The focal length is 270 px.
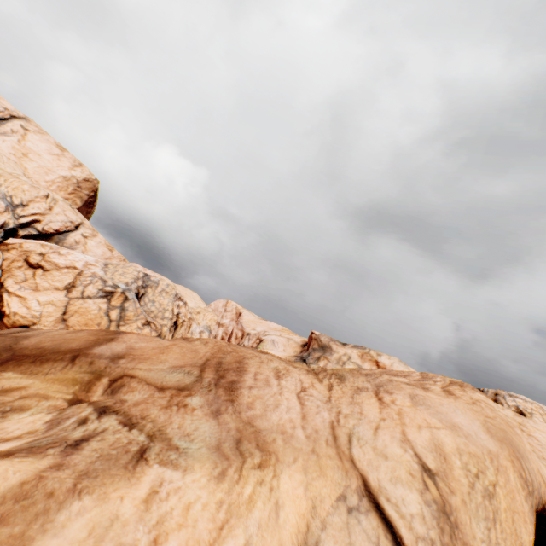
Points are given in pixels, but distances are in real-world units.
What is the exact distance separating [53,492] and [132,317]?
3303cm

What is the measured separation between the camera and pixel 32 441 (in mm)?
2836

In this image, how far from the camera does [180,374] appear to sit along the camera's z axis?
228 inches

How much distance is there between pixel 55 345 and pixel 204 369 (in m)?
2.91

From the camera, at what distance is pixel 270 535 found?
9.44 ft

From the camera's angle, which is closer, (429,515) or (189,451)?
(189,451)

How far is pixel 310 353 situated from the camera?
37.4m

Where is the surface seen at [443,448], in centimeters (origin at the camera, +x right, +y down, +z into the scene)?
(341, 351, 547)

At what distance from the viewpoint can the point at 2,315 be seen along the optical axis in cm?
2470

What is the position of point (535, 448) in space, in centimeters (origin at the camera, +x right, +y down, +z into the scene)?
(2252, 1505, 2344)

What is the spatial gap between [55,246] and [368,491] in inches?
1393

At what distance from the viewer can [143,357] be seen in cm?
573

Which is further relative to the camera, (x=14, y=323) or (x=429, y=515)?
(x=14, y=323)

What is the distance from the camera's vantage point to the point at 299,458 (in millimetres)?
4004

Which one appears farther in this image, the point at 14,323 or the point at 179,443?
the point at 14,323

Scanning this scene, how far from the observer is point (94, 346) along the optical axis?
5434 millimetres

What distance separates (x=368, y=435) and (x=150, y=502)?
455 centimetres

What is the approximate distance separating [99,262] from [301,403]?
35.5 m

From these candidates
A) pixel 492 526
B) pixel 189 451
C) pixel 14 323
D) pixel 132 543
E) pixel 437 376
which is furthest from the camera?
pixel 14 323

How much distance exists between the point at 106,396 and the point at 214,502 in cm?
316

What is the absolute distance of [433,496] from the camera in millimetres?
4555

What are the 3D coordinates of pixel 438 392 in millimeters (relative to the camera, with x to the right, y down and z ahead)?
(4756, 3411, 7824)

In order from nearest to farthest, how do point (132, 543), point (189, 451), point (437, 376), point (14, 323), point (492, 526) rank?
point (132, 543)
point (189, 451)
point (492, 526)
point (437, 376)
point (14, 323)
